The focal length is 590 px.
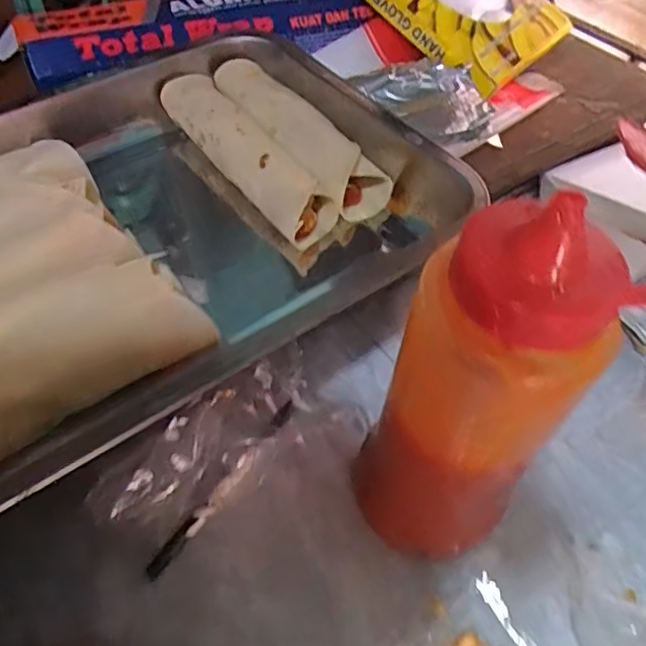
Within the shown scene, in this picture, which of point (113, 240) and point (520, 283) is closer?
point (520, 283)

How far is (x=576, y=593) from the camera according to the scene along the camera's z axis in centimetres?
32.5

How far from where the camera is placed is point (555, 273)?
0.623 ft

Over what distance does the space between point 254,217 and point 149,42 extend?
0.16m

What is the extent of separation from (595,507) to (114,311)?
0.987ft

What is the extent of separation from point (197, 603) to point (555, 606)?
195mm

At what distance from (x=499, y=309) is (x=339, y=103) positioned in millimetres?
242

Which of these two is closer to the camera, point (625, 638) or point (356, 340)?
point (625, 638)

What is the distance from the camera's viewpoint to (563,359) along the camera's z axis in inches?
7.81

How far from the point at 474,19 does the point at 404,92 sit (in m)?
0.08

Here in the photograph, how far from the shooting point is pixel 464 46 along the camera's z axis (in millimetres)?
450

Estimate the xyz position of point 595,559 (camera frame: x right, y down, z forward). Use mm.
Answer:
(157, 136, 337)

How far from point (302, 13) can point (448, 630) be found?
1.445 feet

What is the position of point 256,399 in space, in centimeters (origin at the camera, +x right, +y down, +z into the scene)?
(-4.1, 4.8, 36.7)

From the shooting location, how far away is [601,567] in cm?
33.4

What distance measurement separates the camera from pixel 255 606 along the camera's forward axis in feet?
1.03

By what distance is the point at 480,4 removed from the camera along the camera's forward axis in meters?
0.46

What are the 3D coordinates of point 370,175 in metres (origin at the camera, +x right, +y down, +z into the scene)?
(0.030, -0.093, 0.370)

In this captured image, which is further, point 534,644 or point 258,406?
point 258,406

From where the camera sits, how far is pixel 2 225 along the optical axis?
0.32 meters

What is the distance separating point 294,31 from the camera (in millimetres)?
460

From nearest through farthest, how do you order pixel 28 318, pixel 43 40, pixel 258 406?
pixel 28 318, pixel 258 406, pixel 43 40

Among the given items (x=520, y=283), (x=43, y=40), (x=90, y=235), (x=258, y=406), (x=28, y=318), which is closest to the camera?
(x=520, y=283)
